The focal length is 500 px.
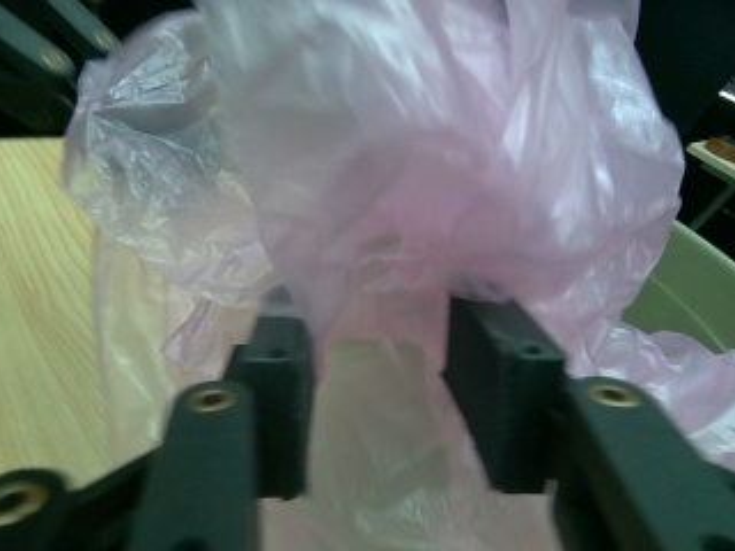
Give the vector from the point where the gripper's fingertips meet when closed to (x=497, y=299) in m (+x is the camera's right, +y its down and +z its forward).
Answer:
(0.021, -0.002, -0.020)

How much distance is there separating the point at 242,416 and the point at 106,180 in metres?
0.081

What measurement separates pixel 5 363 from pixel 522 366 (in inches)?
12.29

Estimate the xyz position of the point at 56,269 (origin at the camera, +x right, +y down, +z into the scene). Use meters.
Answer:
(-0.222, -0.004, 0.342)

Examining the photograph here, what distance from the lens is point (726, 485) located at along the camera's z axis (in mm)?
56

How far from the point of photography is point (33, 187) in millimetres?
395

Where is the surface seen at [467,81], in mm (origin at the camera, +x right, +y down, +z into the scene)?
(16, -32, 83)

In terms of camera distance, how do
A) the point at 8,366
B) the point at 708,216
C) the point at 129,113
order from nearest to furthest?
1. the point at 129,113
2. the point at 8,366
3. the point at 708,216

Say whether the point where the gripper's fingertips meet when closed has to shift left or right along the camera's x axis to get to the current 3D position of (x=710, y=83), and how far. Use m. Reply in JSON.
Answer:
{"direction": "right", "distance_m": 0.910}

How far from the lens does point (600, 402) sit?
69 millimetres

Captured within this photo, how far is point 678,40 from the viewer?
1.420m

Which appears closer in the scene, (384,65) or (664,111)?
(384,65)

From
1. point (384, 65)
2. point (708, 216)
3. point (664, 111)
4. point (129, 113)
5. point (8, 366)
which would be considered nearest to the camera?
point (384, 65)

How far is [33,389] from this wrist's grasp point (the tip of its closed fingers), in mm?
257

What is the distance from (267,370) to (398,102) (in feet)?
0.154

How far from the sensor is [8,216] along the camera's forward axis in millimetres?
360

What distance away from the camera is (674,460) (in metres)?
0.059

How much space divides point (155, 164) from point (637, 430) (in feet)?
0.347

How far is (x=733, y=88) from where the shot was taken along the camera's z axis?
1.521 meters

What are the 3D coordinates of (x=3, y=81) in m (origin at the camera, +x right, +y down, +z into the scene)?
(-0.090, -0.048, 0.117)

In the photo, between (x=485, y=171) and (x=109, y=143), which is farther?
(x=109, y=143)

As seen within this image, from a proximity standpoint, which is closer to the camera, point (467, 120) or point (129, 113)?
point (467, 120)

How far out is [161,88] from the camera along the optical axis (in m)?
0.108

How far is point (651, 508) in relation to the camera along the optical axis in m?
0.052

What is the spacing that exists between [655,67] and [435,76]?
1.715 m

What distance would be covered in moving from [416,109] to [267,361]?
0.046 m

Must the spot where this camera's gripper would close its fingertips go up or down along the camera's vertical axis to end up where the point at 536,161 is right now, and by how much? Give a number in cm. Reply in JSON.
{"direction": "up", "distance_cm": 2.6}
